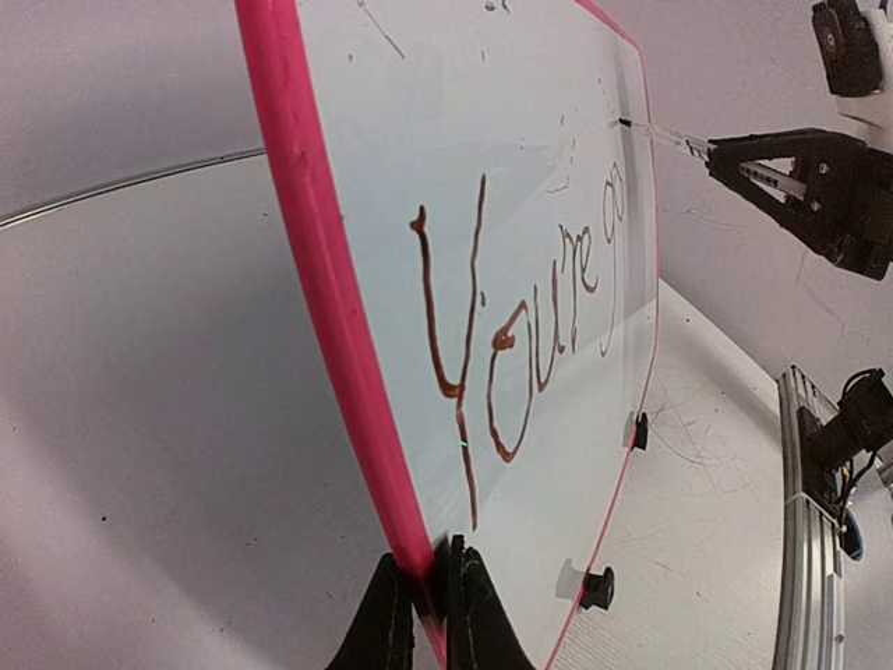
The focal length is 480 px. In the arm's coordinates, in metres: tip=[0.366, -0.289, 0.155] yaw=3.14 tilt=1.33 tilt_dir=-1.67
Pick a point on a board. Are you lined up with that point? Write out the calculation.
Board: at (466, 189)
Where the gripper would land if lowered straight down: (435, 567)
Gap right in the image ≈ -0.018 m (measured in the arm's xy plane; from this camera angle, the point appears right of the landing spot)
Gap up in the image ≈ 0.045 m
Image right, in the arm's axes = (cos(yaw), sin(yaw)) = (cos(3.14), sin(3.14)) = (-1.000, 0.002)
Image up, in the arm's axes = (-sin(yaw), cos(yaw)) = (-0.002, -1.000)
Move = gap right × image right + gap up × image up = -0.018 × (-1.000, 0.002) + 0.045 × (-0.002, -1.000) = (0.018, -0.045) m
New position = tip + move = (0.366, -0.289) + (0.018, -0.045) = (0.384, -0.334) m
Distance to move = √(0.018² + (-0.045)²) = 0.048 m
Lined up (within 0.02 m)? 0.048 ≥ 0.02, so no
